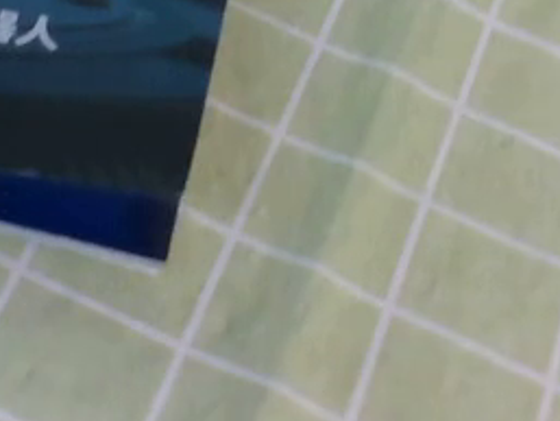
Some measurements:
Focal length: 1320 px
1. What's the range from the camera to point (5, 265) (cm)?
Around 34.4 centimetres
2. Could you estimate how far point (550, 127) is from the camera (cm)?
Around 42.5 centimetres
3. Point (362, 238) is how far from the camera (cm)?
Around 38.3 centimetres
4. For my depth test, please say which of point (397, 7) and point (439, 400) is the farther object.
Point (397, 7)
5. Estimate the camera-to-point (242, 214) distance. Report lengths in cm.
Around 37.4 centimetres
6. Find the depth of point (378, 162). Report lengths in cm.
Around 39.8 centimetres
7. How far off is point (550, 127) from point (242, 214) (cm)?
Around 11.0 centimetres
